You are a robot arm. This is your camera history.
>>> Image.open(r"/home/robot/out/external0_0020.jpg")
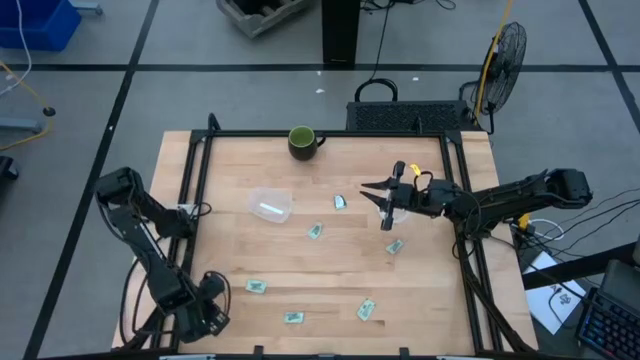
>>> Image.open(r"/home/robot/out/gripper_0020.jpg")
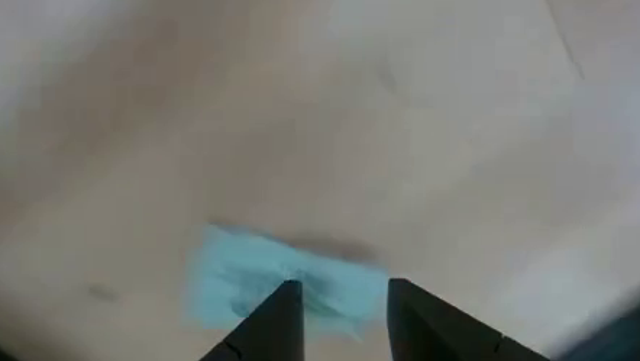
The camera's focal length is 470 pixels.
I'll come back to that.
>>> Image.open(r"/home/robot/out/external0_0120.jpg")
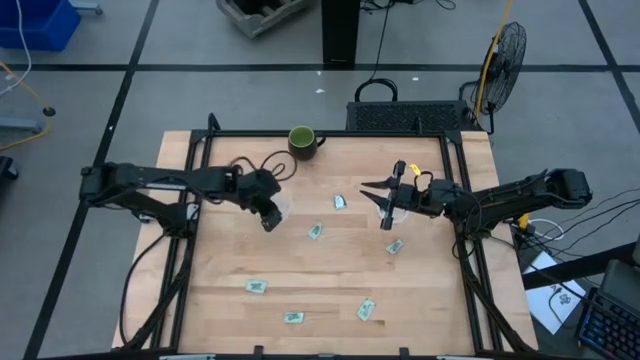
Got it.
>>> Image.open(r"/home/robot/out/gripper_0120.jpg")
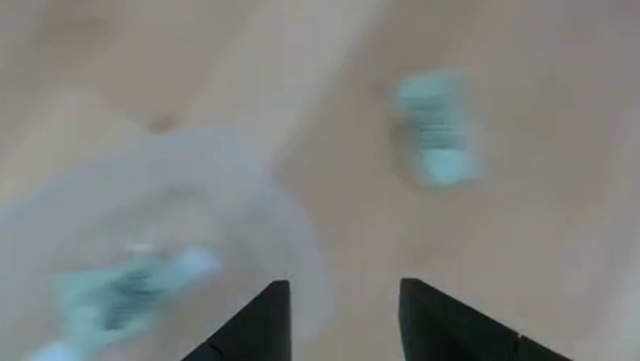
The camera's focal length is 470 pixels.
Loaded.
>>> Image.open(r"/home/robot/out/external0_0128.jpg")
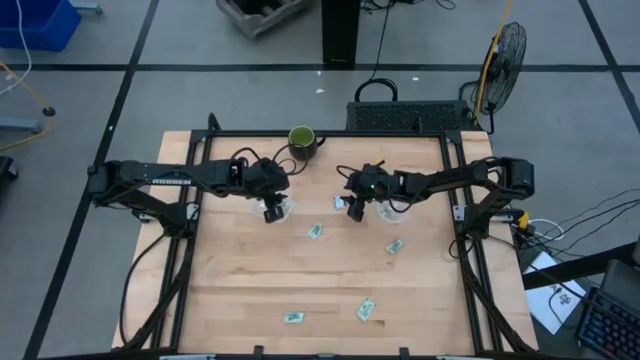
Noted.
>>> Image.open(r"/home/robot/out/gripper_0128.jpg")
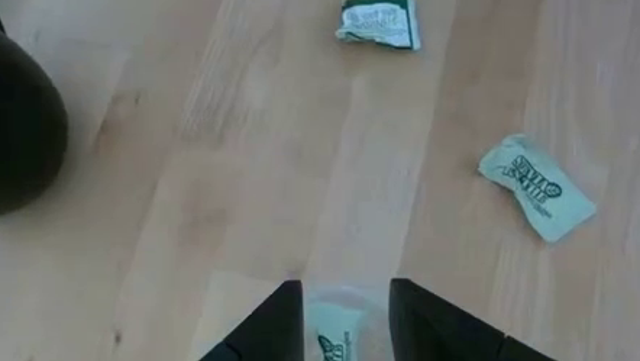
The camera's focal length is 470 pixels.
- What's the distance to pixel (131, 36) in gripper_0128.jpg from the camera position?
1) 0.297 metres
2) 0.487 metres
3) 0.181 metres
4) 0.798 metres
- 1) 0.297 metres
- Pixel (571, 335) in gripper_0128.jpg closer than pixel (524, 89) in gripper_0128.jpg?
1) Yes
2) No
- 1) Yes
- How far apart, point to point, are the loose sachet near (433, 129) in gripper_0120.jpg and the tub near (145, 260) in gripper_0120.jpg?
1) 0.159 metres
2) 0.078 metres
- 1) 0.159 metres
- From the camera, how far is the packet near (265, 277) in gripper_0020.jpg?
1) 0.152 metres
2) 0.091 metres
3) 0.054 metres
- 1) 0.152 metres
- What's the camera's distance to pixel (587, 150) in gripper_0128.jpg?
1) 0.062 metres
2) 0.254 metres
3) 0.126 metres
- 2) 0.254 metres
